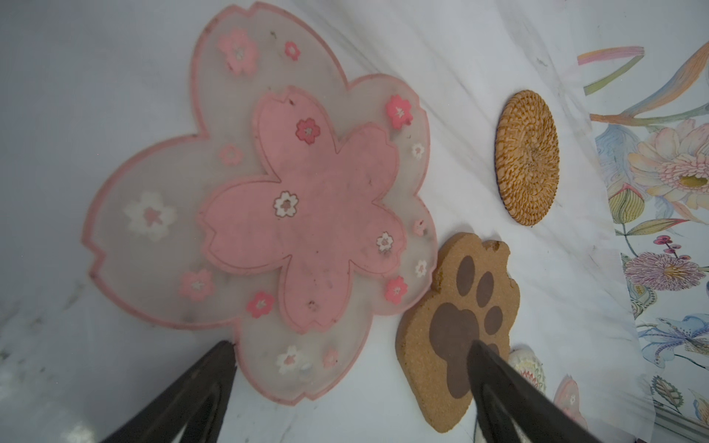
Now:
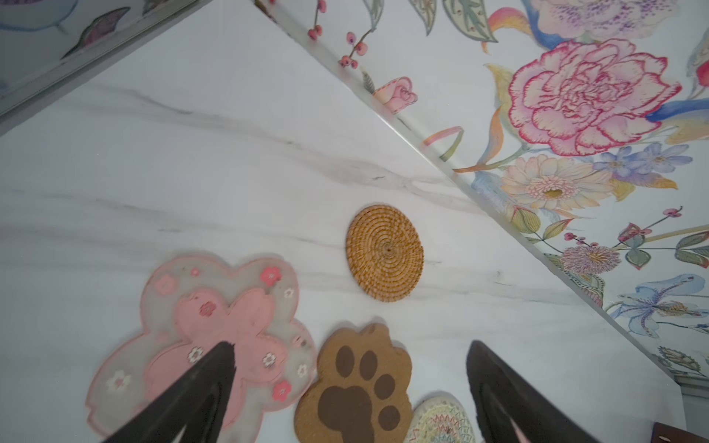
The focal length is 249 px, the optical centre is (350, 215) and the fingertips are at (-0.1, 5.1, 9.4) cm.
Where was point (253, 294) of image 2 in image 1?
[373, 133]
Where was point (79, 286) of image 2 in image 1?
out of view
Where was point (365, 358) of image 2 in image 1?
[483, 279]
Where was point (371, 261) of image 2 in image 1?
[518, 162]
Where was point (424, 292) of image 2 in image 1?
[542, 231]
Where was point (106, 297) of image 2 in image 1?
out of view
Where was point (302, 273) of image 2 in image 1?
[447, 127]
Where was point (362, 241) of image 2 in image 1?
[517, 129]
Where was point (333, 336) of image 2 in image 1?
[458, 238]
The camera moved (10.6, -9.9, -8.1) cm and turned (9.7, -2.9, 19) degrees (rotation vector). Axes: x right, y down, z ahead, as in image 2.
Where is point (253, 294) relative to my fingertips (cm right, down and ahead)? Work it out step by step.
In image 1: (373, 133)
Lens distortion: small
Corrected for the turn = (373, 133) rotated by (-9.7, 2.9, -19) degrees = (364, 172)
Parallax in y = 172 - 294 = -122 px
Pixels from centre = 172 - 215 = -43 px
Depth = (focal length · move down - pixels from centre · move ahead) / parallax = (249 · (-9.9) - (-43) · (-8.1)) / (-122) = (-2465.1 - 348.3) / (-122) = -2813.4 / (-122) = 23.1 cm
Right of the camera ≈ -9.0 cm
Down from the camera ≈ 6.8 cm
From the fingertips = (right, down, depth) - fingertips = (-9.0, 6.8, 23.1) - (-0.1, 5.1, 9.4) = (-8.9, 1.7, 13.7) cm
Is that point where the fingertips would close? no
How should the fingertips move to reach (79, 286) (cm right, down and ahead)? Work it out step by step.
In image 1: out of view, so can't triangulate
Depth ≈ 17.6 cm
Right of the camera ≈ -19.2 cm
Down from the camera ≈ 4.7 cm
From the fingertips = (right, down, depth) - fingertips = (-19.2, 4.7, 17.6) - (-0.1, 5.1, 9.4) = (-19.1, -0.4, 8.2) cm
Is that point where the fingertips would close? no
